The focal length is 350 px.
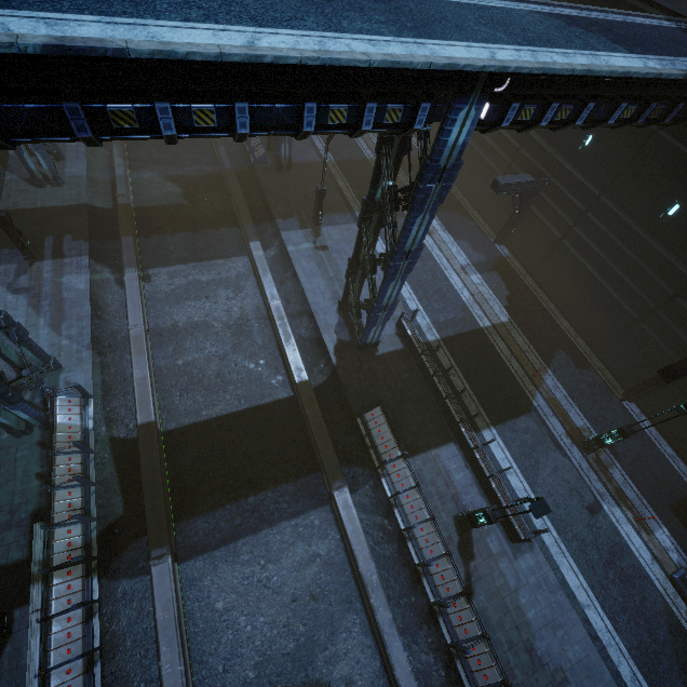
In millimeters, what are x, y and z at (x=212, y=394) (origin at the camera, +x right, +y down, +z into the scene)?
(-6053, 2362, 15946)

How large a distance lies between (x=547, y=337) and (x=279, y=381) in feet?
50.0

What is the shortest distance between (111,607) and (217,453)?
18.4 feet

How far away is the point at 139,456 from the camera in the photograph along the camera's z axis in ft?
44.0

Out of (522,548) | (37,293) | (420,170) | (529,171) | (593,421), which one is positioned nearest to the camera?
(420,170)

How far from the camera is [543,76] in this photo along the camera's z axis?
26.6 ft

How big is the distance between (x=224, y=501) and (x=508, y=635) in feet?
36.9

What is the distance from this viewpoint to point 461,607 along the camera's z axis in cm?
1164

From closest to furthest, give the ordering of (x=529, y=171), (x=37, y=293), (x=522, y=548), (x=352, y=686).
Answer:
(x=352, y=686) < (x=522, y=548) < (x=37, y=293) < (x=529, y=171)

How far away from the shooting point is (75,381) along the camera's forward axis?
14181mm

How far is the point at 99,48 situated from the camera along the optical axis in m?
4.68

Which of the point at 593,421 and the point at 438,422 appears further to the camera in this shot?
the point at 593,421

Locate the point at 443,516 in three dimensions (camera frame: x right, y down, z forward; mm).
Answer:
(3955, 6857, 13681)

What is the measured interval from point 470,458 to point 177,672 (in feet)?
40.8

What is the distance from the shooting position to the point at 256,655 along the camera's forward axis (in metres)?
11.5

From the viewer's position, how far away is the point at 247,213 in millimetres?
21857

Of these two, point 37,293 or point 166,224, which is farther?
point 166,224

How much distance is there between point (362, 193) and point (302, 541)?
21.4 m

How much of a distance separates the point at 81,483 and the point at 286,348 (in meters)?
9.26

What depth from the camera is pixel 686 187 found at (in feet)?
47.9

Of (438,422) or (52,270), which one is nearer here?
(438,422)

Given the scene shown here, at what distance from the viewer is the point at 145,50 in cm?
486

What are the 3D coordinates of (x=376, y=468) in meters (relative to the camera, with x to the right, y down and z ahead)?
(1.36, 5.15, 14.28)
